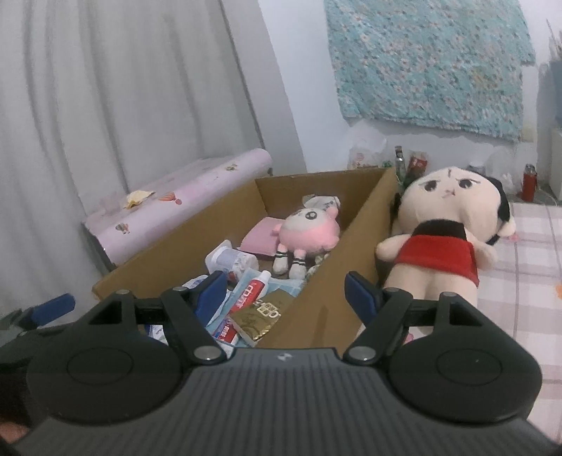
> The spot at (x=247, y=303) or the spot at (x=396, y=249): which one is nearer the camera?
The spot at (x=396, y=249).
> How big is the depth gap between the spot at (x=382, y=191) and the spot at (x=158, y=318)?
245 mm.
> Of the spot at (x=351, y=285) and the spot at (x=483, y=290), which has the smaller depth?
The spot at (x=351, y=285).
> How far away from the viewer does the box located at (x=351, y=245) sit?
250 mm.
> distance from the spot at (x=247, y=303) to the spot at (x=396, y=249)?
196 mm.
